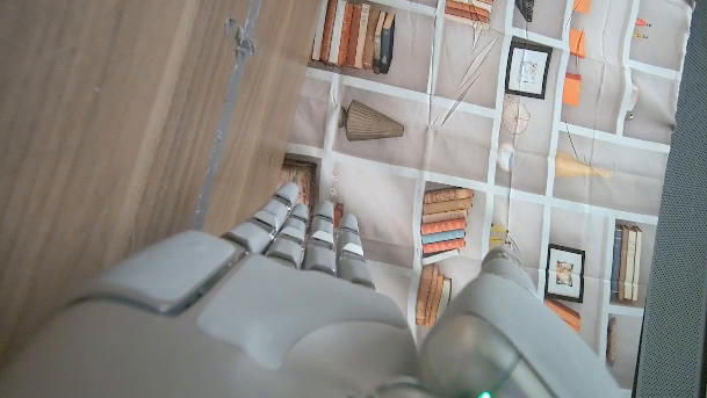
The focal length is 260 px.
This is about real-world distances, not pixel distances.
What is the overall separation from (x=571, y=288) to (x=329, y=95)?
2.167 ft

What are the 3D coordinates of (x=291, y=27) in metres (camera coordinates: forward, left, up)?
(0.378, 0.088, 0.226)

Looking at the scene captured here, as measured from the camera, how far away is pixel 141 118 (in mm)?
143

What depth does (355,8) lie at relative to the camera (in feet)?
1.80

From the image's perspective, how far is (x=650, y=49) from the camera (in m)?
0.61

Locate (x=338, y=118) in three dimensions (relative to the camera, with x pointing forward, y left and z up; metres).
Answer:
(0.529, 0.030, 0.149)

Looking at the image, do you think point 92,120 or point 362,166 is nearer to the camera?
point 92,120

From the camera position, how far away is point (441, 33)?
1.846 ft

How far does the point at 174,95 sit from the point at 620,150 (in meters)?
0.85

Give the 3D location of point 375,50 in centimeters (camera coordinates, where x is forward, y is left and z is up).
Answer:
(54.7, -4.6, 28.5)

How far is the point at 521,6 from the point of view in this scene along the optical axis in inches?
22.95

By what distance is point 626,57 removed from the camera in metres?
0.60

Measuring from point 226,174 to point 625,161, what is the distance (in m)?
0.83

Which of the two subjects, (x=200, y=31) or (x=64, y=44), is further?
(x=200, y=31)

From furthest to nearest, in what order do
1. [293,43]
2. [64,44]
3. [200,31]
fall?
[293,43] → [200,31] → [64,44]

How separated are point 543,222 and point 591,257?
13.9 centimetres

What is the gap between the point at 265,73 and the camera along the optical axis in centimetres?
31.4

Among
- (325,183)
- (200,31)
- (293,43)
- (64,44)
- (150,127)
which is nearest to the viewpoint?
(64,44)

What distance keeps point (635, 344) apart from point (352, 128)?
0.79m

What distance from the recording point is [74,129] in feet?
0.36

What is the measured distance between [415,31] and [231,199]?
49.9 cm

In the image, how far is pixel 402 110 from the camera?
1.795 feet

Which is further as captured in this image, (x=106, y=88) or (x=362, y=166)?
(x=362, y=166)
